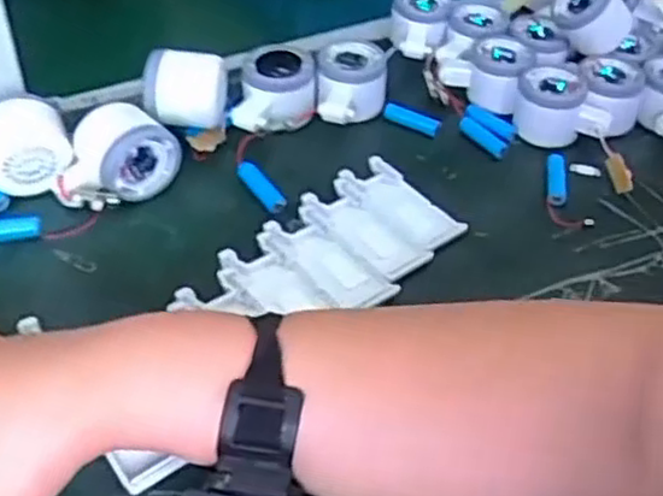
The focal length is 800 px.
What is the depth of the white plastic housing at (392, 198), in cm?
59.2
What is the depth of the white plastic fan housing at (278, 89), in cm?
66.2
